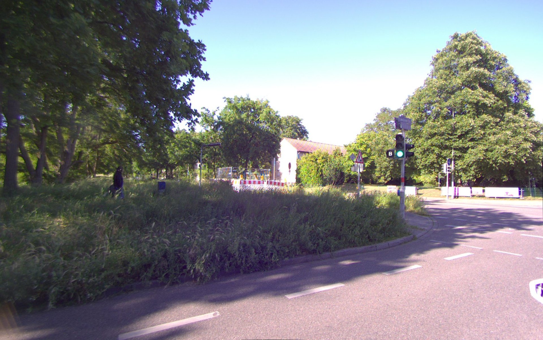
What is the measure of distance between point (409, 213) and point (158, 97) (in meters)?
11.2

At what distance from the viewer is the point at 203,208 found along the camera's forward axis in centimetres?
657

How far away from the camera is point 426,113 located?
29.9 meters

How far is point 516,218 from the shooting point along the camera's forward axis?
1125cm

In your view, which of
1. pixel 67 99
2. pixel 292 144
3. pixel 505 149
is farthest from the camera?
pixel 292 144

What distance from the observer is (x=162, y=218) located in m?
6.58

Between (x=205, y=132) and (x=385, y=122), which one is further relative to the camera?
(x=385, y=122)

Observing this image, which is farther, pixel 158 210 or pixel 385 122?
pixel 385 122

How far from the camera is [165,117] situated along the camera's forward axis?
21.7ft

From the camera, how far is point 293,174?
57.7m

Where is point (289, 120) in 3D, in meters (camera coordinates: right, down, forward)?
(4.45, -13.90, 78.05)

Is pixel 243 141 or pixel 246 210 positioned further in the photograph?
pixel 243 141

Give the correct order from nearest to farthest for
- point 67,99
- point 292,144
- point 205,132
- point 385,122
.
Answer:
point 67,99
point 205,132
point 385,122
point 292,144

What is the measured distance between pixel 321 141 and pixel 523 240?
2426 inches

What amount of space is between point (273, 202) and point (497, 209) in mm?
14054

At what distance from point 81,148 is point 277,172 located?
124 ft

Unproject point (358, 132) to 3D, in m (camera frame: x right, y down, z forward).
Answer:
(12.52, -5.55, 41.02)

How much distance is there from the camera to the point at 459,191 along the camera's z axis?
2749 centimetres

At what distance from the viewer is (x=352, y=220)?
6.71 meters

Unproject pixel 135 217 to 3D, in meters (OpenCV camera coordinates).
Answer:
(-2.72, 0.85, 5.51)

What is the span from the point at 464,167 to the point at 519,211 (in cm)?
1493

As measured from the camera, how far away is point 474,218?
441 inches

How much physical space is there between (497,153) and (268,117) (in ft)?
71.2
